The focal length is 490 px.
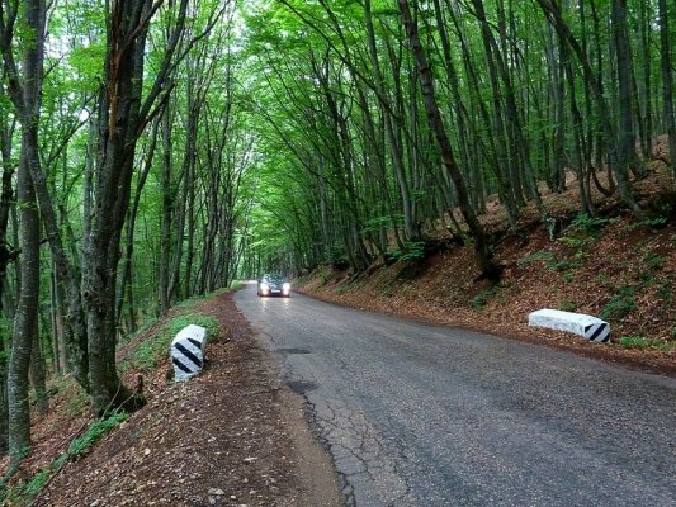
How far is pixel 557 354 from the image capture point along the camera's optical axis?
25.0 feet

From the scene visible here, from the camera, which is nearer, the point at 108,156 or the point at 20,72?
the point at 108,156

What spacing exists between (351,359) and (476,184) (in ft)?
44.0

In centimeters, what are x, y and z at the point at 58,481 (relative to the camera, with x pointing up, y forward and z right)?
(-265, 584, -325)

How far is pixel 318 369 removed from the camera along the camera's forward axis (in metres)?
7.53

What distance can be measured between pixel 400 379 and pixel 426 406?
1207 millimetres

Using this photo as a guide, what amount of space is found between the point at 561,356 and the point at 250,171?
26494 mm

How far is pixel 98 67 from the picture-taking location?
33.4ft

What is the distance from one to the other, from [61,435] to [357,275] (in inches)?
776

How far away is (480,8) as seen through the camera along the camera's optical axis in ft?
40.1

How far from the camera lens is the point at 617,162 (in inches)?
428

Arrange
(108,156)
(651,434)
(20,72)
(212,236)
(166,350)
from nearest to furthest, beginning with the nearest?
1. (651,434)
2. (108,156)
3. (20,72)
4. (166,350)
5. (212,236)

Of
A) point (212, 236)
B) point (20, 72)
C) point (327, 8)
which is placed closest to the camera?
point (20, 72)

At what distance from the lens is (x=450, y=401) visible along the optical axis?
5.46 m

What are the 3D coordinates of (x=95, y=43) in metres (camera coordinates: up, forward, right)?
(4.85, 11.56, -5.59)

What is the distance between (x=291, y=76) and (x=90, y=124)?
10.9 meters

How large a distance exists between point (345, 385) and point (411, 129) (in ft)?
45.6

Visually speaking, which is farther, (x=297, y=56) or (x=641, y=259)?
(x=297, y=56)

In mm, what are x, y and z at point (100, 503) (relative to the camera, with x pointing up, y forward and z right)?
(-1963, 3918, -1857)

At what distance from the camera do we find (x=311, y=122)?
2215 centimetres

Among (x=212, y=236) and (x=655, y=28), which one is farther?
(x=212, y=236)

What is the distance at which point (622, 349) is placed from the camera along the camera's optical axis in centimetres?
794

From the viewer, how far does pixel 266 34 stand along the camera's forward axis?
55.4 ft
